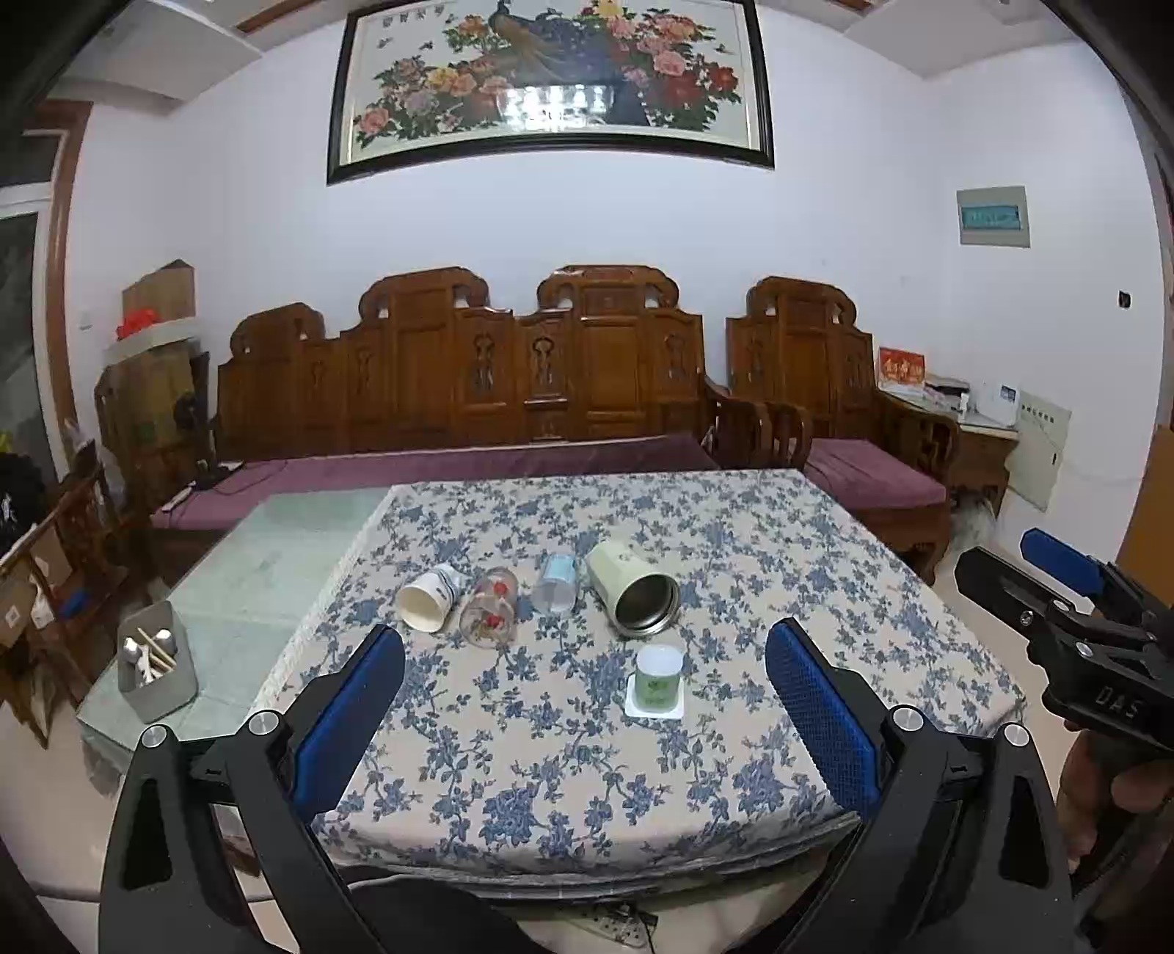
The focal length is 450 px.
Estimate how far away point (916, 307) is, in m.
1.553
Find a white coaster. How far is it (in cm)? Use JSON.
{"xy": [653, 709], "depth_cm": 44.0}
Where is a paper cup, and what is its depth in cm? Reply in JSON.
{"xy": [428, 601], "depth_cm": 54.1}
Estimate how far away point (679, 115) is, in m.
1.265
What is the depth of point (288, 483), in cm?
132.8
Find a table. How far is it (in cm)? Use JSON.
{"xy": [844, 557], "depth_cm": 69.4}
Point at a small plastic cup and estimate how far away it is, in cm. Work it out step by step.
Pixel: (556, 583)
Edges: (551, 614), (561, 554)
Size in the image = √((561 − 551)² + (614 − 554)²) = 61 px
True size ≈ 8.5 cm
Distance = focal length × true size / size in the image = 450 × 8.5 / 61 = 62.7 cm
